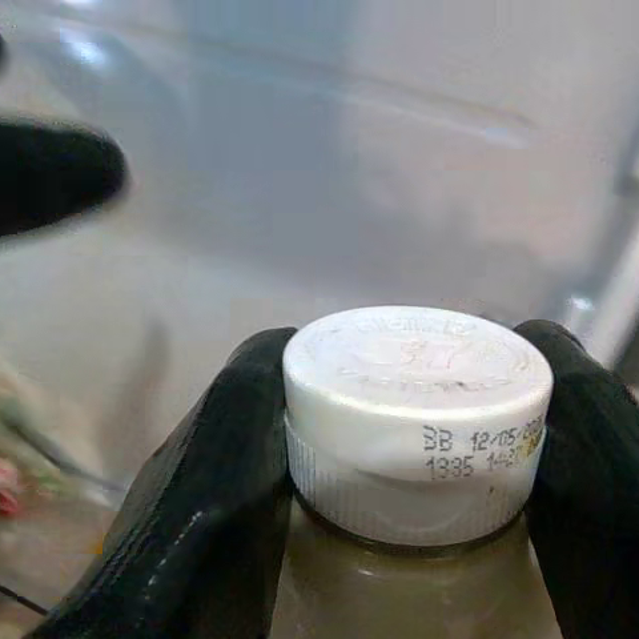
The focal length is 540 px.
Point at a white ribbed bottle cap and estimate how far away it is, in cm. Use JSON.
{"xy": [418, 405], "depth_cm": 6.1}
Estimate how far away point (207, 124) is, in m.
0.22
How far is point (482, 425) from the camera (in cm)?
6.0
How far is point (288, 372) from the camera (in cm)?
6.9
